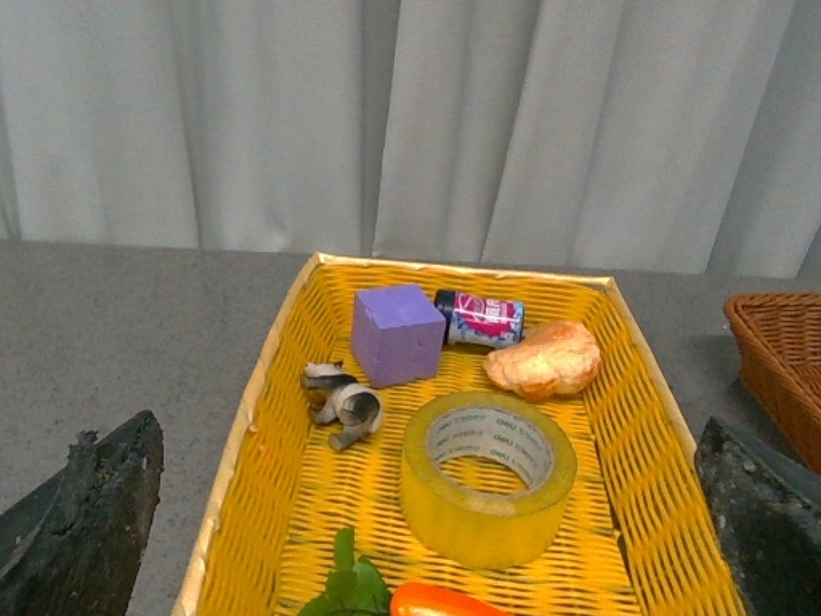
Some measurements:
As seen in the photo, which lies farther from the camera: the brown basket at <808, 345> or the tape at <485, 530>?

the brown basket

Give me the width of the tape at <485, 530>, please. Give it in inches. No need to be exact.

4 in

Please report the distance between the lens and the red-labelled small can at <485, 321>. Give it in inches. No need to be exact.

22 in

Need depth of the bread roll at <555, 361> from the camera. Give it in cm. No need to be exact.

49 cm

